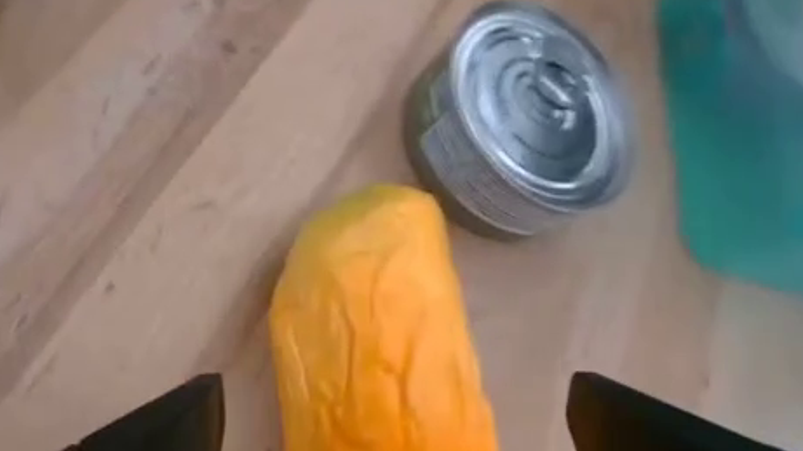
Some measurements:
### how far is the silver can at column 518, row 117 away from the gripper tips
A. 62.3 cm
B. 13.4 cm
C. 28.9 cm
B

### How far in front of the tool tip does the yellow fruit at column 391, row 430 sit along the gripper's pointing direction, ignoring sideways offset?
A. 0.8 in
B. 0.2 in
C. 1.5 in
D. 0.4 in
A

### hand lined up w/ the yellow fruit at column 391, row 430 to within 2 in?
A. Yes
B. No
A

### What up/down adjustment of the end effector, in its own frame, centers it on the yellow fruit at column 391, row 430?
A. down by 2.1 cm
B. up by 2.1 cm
A

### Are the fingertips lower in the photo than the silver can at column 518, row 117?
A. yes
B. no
A

